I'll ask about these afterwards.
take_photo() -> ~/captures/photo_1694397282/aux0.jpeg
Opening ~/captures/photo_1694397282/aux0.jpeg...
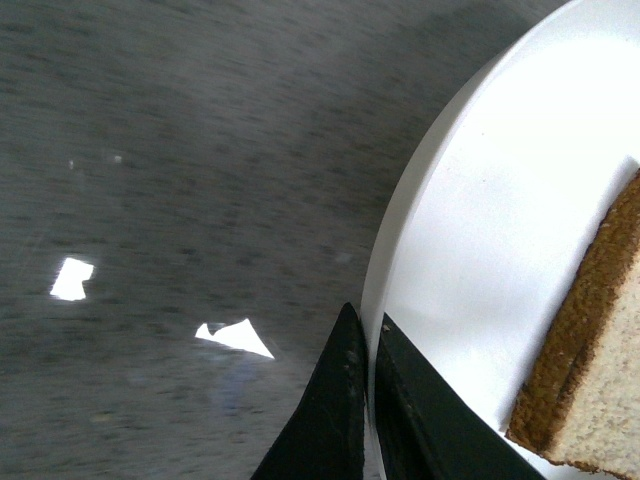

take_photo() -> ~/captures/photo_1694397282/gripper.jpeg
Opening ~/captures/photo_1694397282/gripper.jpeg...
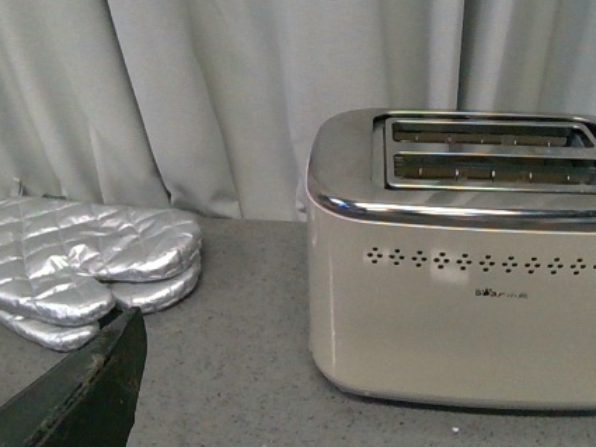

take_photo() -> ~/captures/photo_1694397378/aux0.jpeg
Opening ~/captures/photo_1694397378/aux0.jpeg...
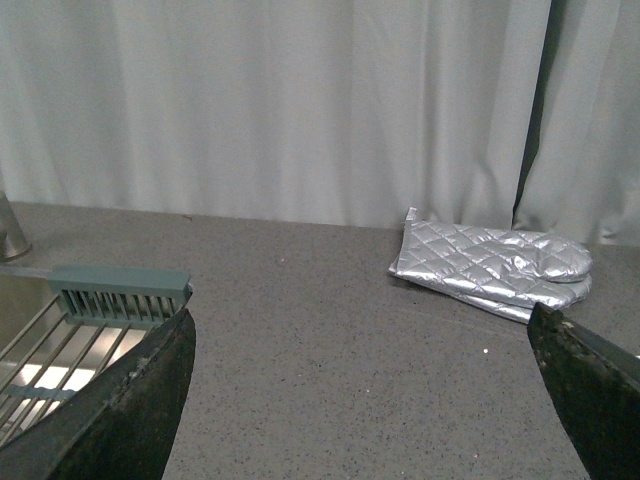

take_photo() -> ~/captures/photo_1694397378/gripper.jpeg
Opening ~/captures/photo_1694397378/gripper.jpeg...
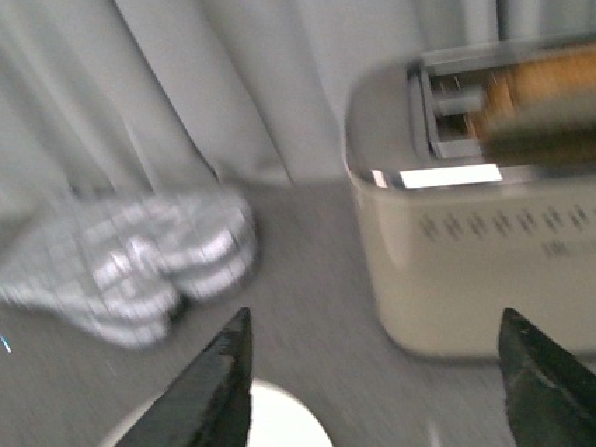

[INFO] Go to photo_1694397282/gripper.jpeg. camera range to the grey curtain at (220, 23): 0.535 m
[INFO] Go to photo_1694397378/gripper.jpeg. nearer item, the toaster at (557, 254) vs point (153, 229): The toaster at (557, 254)
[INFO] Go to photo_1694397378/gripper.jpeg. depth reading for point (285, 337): 0.470 m
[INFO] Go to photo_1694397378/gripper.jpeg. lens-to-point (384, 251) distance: 0.332 m
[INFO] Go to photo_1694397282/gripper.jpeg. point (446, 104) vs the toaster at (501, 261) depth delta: 0.221 m
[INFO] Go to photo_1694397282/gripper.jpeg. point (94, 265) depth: 0.518 m
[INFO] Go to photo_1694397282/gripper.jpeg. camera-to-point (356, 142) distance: 0.385 m
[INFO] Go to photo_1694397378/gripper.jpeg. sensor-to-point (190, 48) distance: 0.507 m
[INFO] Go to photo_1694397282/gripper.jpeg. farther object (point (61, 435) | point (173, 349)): Point (173, 349)
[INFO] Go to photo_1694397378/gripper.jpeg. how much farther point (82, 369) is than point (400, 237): 0.180 m
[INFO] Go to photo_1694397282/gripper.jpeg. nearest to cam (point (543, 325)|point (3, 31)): Point (543, 325)
